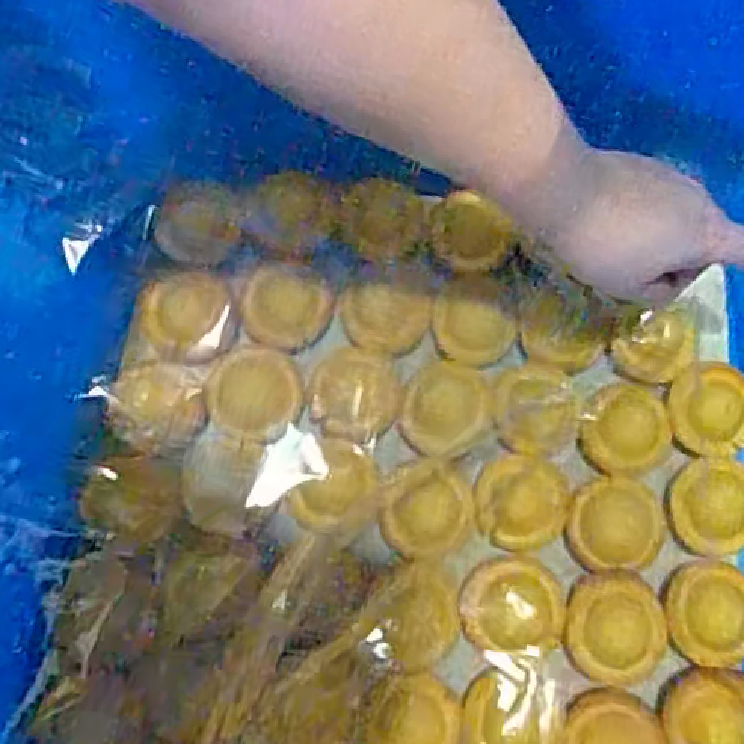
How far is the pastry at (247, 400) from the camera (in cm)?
61.9
